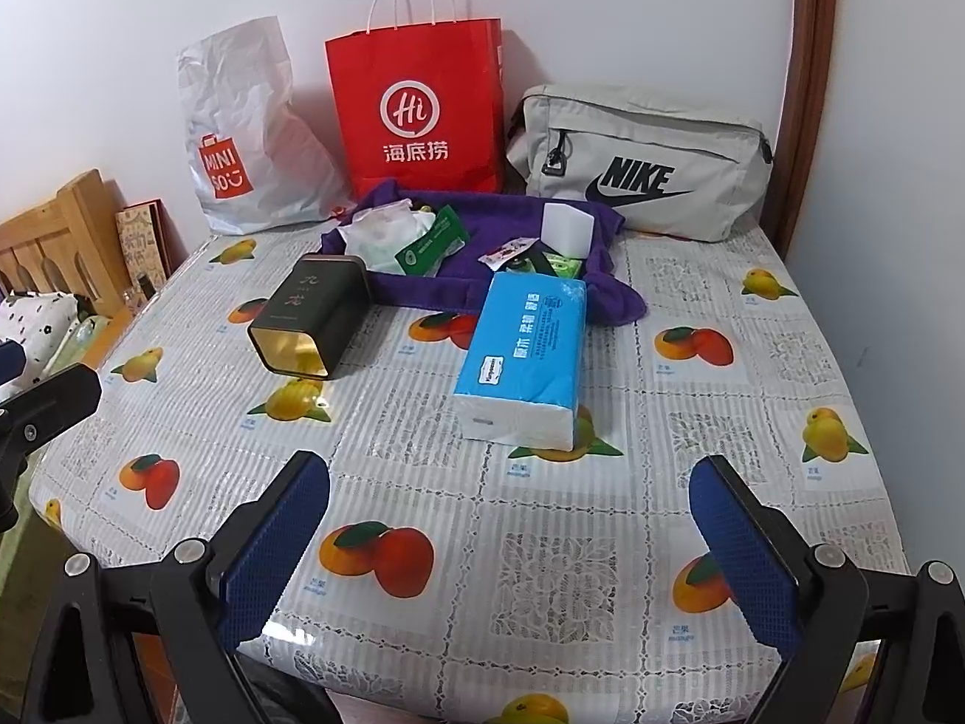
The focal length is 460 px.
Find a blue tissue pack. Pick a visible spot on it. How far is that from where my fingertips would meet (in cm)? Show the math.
Where the fingertips would meet: at (513, 454), depth ~ 12.9 cm
Blue tissue pack: at (519, 375), depth ~ 32.8 cm
Forward = object depth - fingertip depth = 32.8 - 12.9 = 19.9 cm
Right of the fingertips ~ 0.6 cm
Down from the fingertips ~ -0.3 cm
Total distance = sqrt(forward**2 + right**2 + down**2) = sqrt(19.9**2 + 0.6**2 + (-0.3)**2) = 19.9 cm
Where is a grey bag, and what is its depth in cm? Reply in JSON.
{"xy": [678, 168], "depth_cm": 53.9}
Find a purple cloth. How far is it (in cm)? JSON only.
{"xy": [494, 219], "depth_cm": 61.1}
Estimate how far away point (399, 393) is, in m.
0.395
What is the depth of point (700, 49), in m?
0.573
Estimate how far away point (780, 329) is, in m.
0.446
